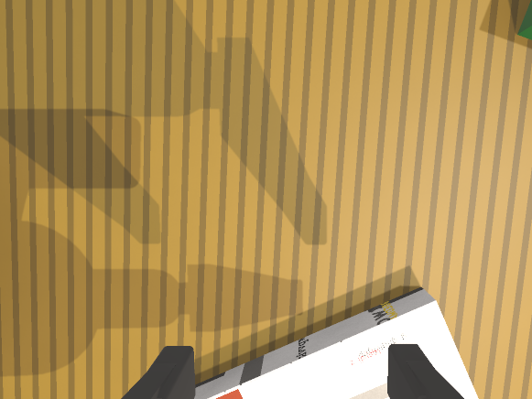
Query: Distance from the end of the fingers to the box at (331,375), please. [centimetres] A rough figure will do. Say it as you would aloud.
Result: six centimetres
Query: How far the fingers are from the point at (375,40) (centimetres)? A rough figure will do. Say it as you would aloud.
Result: fourteen centimetres
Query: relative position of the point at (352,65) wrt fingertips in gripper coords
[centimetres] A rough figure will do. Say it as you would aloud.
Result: right: three centimetres, then up: eleven centimetres, then forward: seven centimetres
